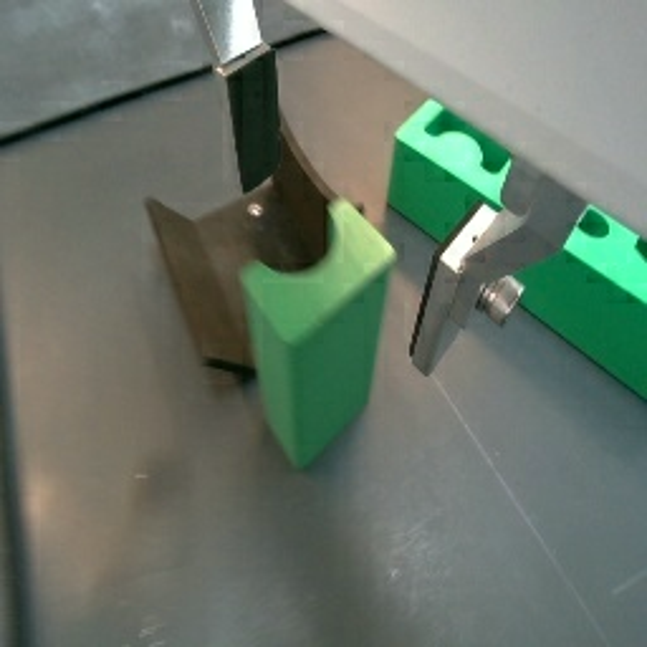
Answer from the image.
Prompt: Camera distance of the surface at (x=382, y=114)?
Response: roughly 39.2 cm

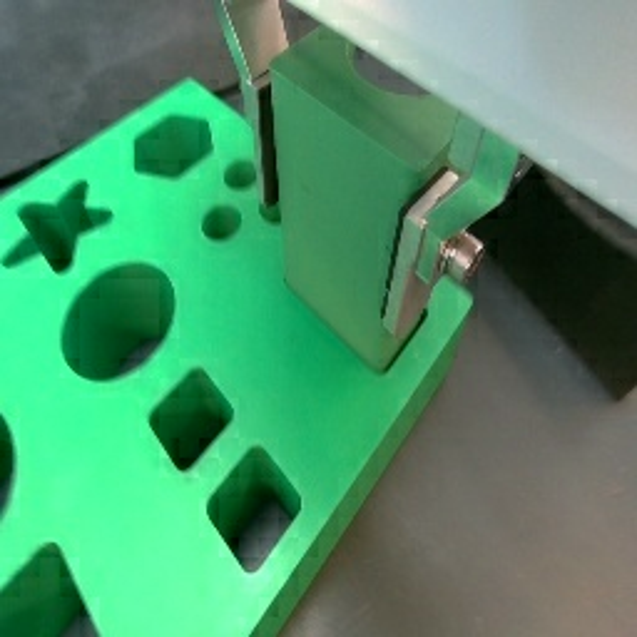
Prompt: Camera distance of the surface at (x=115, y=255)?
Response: roughly 20.1 cm

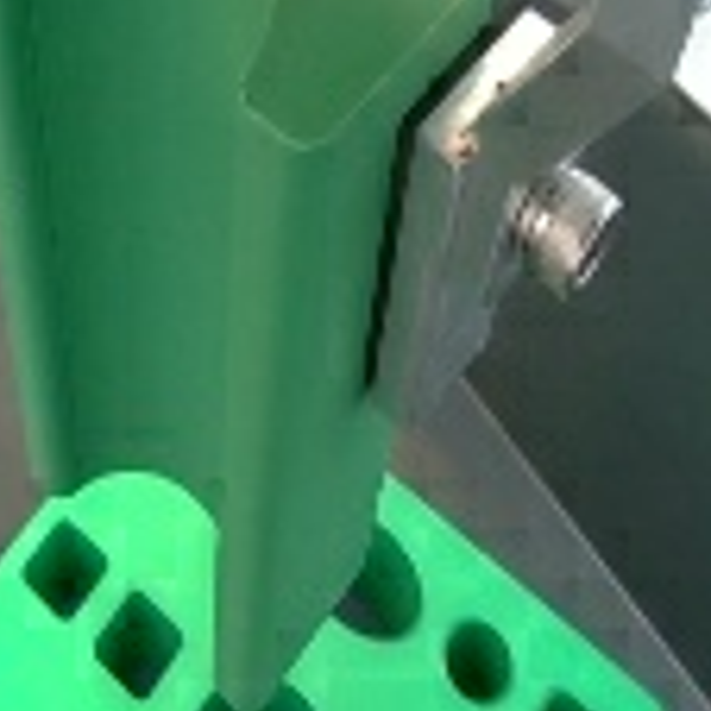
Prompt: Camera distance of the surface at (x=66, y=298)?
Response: roughly 16.6 cm

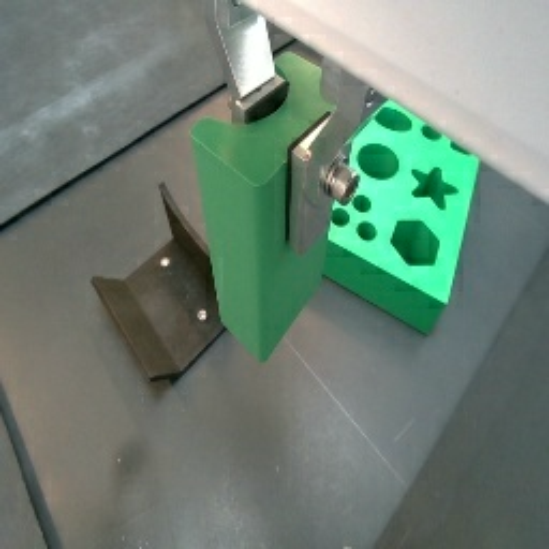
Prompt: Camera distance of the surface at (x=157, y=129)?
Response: roughly 53.2 cm

